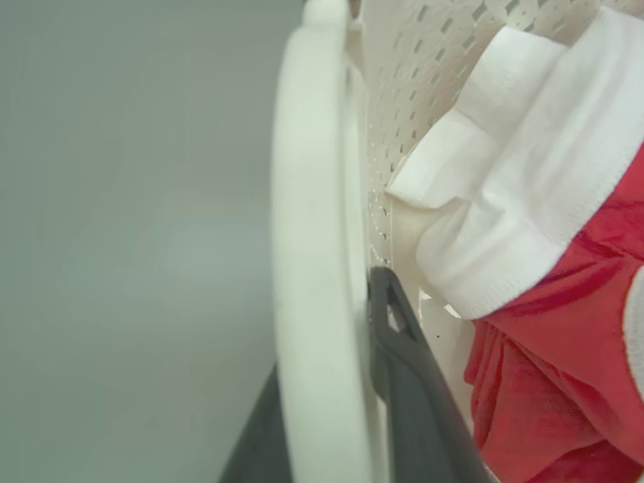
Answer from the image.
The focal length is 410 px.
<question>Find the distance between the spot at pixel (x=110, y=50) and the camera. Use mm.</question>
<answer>about 333 millimetres</answer>
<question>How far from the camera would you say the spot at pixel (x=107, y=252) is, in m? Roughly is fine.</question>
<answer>about 0.31 metres</answer>
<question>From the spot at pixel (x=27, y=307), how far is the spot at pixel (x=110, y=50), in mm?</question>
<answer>about 205 millimetres</answer>
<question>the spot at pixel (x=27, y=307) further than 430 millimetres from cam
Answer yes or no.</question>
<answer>no</answer>
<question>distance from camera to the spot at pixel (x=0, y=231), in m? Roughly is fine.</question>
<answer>about 0.32 metres</answer>
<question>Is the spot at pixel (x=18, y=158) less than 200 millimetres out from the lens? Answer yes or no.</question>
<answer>no</answer>
